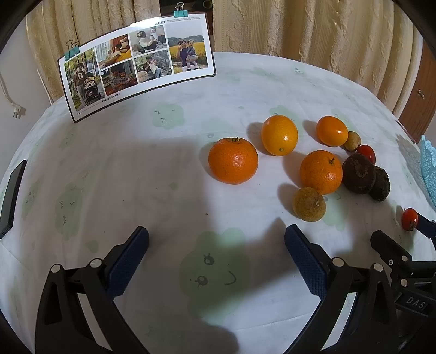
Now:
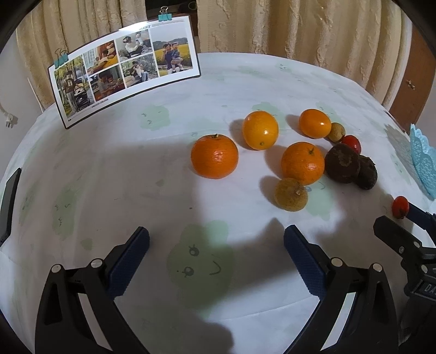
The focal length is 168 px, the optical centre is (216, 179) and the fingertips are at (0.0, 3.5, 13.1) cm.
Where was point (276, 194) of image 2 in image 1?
[294, 204]
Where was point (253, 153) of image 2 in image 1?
[271, 159]
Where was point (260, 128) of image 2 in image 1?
[280, 133]
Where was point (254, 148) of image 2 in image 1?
[273, 153]
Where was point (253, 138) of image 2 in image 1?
[272, 143]
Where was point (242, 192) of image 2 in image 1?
[259, 199]
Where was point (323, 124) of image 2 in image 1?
[340, 132]
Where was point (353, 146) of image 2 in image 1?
[368, 157]
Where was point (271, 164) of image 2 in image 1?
[288, 171]
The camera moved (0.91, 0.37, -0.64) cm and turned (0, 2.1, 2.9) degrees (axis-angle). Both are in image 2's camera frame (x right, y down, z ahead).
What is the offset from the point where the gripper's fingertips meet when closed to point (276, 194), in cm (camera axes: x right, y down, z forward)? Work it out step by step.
In image 1: (294, 204)
Lens distortion: too large to triangulate
Estimated depth: about 12.1 cm
Right of the camera: about 4.5 cm
Down from the camera: about 1.2 cm
From the fingertips = (right, down, depth) - fingertips = (4.5, 1.2, 12.1) - (0.0, 3.5, 13.1) = (4.5, -2.3, -1.0) cm
Between the fingers? no
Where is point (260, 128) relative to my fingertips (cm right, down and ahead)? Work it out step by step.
In image 1: (280, 133)
Lens distortion: too large to triangulate
Estimated depth: about 14.3 cm
Right of the camera: about 3.9 cm
Down from the camera: about -4.6 cm
From the fingertips = (right, down, depth) - fingertips = (3.9, -4.6, 14.3) - (0.0, 3.5, 13.1) = (3.9, -8.1, 1.2) cm
Between the fingers? no
